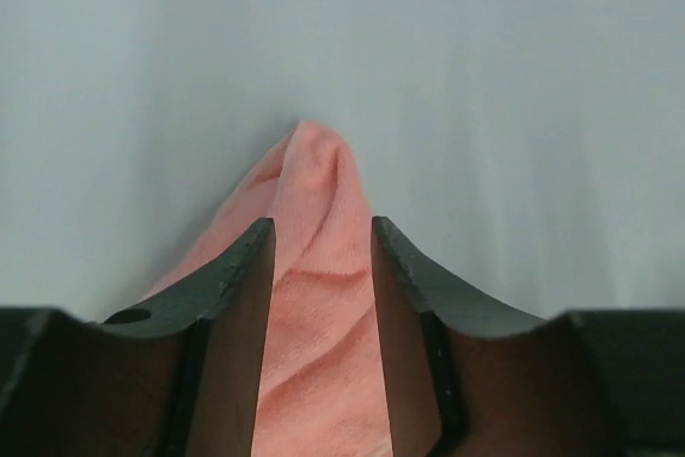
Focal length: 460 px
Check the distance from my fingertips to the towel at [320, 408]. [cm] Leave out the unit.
19.4
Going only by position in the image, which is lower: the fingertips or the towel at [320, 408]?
the towel at [320, 408]
